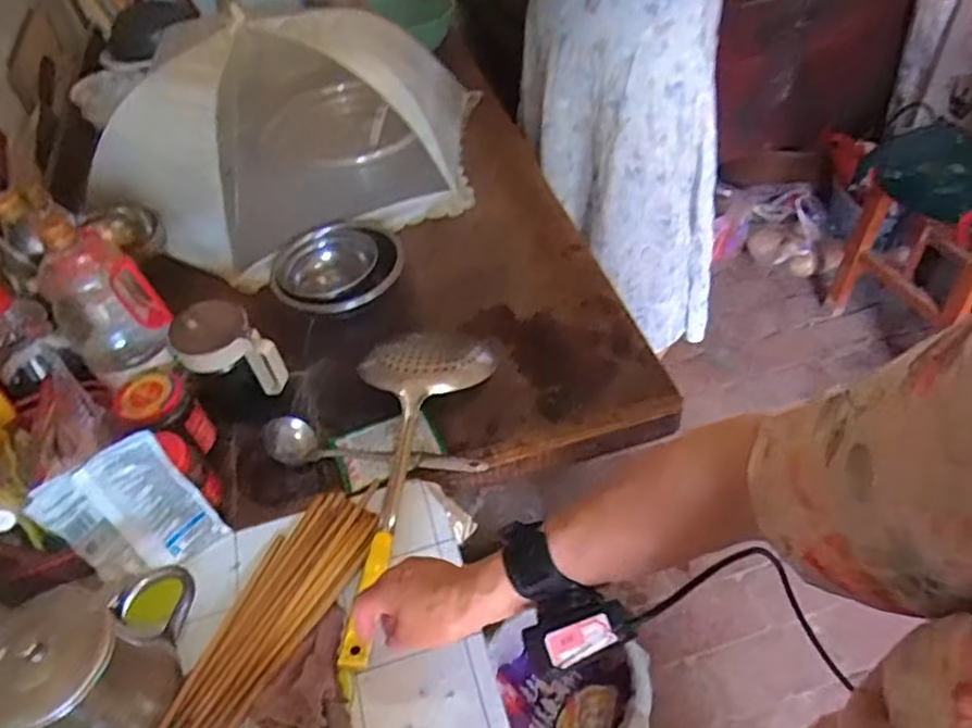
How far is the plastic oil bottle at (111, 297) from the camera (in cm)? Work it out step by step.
Endpoints: (40, 211), (153, 368)
Real size ≈ 21.4 cm
Apparent size = sqrt((153 - 40)^2 + (368 - 211)^2) = 193 px
Focal length ≈ 690 px
Distance from the camera = focal length * real size / apparent size = 690 * 21.4 / 193 = 76.5 cm
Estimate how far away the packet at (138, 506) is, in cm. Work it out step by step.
Endpoints: (30, 519), (155, 435)
Real size ≈ 14.4 cm
Apparent size = sqrt((155 - 30)^2 + (519 - 435)^2) = 151 px
Distance from the camera = focal length * real size / apparent size = 690 * 14.4 / 151 = 65.8 cm
